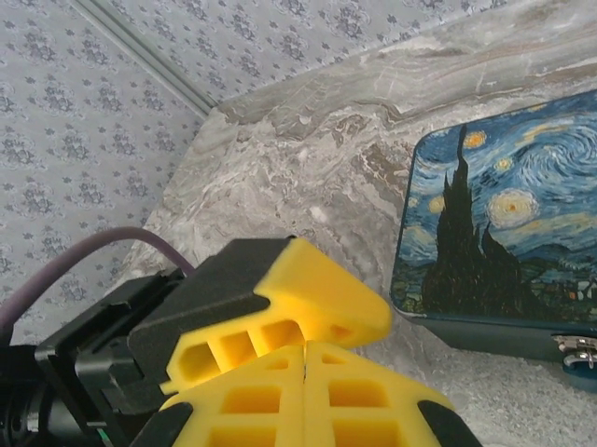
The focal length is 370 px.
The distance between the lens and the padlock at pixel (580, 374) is 17.3 cm.
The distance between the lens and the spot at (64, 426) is 13.0 cm.
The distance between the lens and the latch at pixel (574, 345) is 15.6 cm.
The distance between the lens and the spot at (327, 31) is 52.9 cm.
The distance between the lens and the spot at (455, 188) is 21.2 cm.
